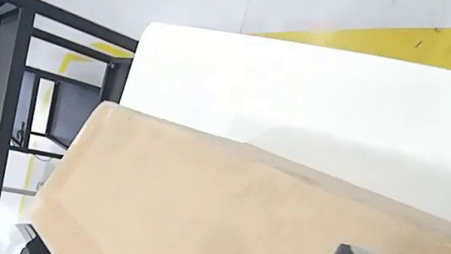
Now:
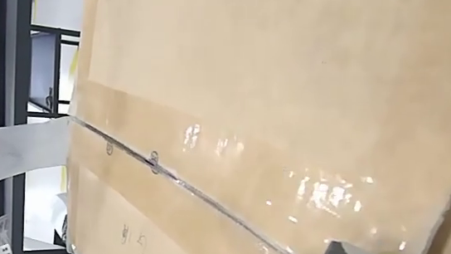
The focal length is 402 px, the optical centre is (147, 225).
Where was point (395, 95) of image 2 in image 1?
out of view
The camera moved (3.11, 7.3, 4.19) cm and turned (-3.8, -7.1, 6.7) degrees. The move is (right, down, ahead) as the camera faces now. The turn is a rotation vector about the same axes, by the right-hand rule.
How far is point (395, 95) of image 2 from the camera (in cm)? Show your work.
In image 1: out of view, so can't triangulate
Depth ≈ 9.8 cm
